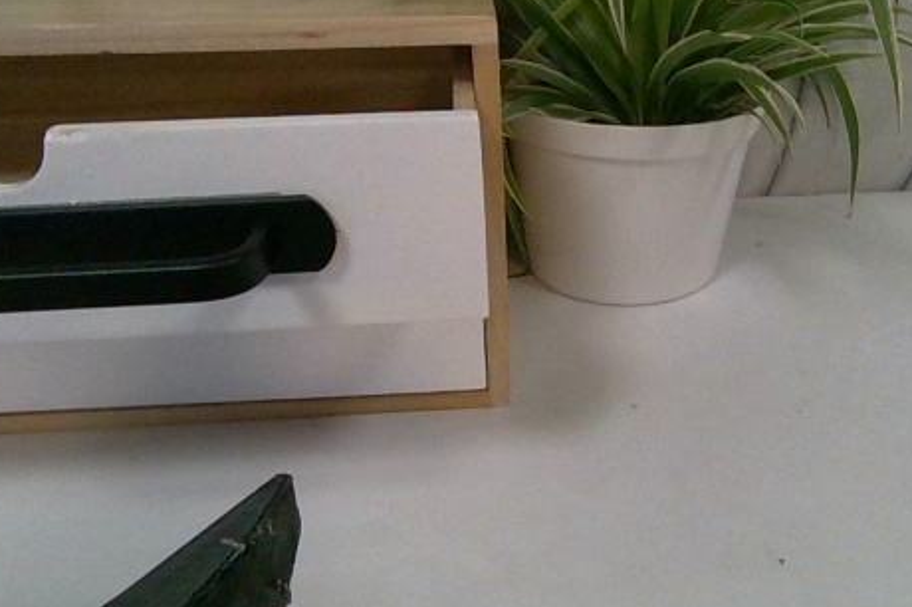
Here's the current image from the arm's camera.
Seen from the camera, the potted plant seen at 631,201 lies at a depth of 494 mm.
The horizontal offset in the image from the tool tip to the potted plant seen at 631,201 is 46 mm to the right.
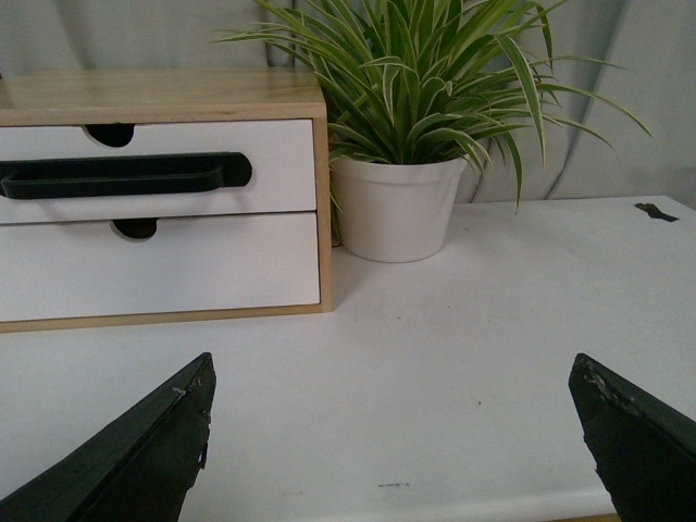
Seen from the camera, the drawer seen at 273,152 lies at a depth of 356 mm.
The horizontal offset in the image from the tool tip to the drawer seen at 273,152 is 71 mm to the left.
